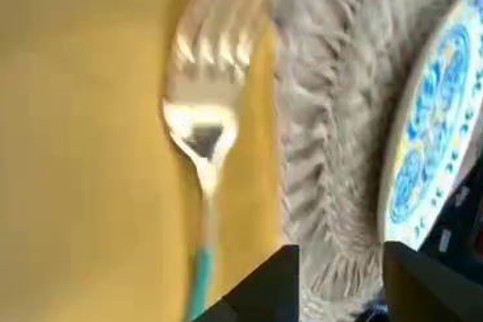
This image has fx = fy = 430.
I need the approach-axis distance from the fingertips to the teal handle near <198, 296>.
roughly 3.4 cm
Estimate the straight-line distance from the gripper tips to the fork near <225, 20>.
roughly 7.9 cm
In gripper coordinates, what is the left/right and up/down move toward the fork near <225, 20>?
3.4 cm to the left / 5.9 cm up
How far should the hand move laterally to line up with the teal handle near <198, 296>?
4.9 cm to the left
